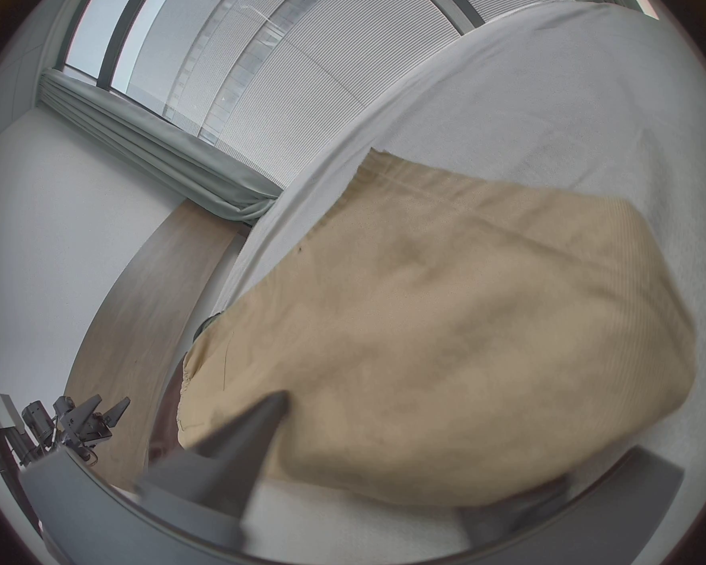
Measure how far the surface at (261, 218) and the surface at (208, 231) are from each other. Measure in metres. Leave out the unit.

0.324

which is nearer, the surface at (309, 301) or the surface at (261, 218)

surface at (309, 301)

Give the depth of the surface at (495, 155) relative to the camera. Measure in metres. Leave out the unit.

0.097

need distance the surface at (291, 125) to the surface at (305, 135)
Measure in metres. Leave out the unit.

0.089

